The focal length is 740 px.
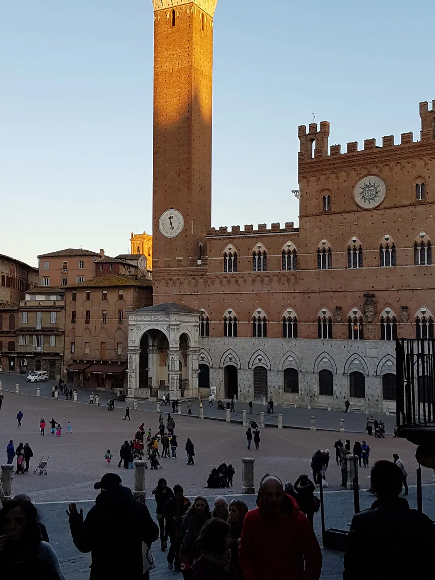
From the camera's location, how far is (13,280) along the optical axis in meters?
72.4

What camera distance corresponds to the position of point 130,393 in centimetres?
4662

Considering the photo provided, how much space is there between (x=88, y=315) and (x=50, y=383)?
19.0 feet

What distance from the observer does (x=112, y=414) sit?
40156mm

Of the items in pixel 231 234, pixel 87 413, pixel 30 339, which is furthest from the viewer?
pixel 30 339

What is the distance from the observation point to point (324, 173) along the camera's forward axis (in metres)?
44.5

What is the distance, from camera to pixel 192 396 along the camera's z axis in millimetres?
47487

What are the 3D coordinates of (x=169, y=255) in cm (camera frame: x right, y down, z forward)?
(-327, -237, 4972)

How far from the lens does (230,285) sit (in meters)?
47.4

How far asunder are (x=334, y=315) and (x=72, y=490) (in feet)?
83.4

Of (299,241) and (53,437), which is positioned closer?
(53,437)

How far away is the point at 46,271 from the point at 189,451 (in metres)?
44.7

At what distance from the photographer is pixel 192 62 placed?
1954 inches

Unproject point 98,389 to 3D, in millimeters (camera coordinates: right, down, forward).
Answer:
(-8518, 7118, 52359)

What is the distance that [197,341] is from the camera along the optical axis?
47.7m

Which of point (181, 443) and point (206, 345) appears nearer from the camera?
point (181, 443)

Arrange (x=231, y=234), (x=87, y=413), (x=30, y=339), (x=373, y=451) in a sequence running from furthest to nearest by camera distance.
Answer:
(x=30, y=339)
(x=231, y=234)
(x=87, y=413)
(x=373, y=451)

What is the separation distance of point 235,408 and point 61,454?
17.9 meters

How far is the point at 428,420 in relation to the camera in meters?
8.63

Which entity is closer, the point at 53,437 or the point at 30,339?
the point at 53,437

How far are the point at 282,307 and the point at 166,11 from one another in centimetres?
2248

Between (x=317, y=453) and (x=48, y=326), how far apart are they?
42.2m

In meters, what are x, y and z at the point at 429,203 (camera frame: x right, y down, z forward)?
(11.37, -4.69, 40.32)
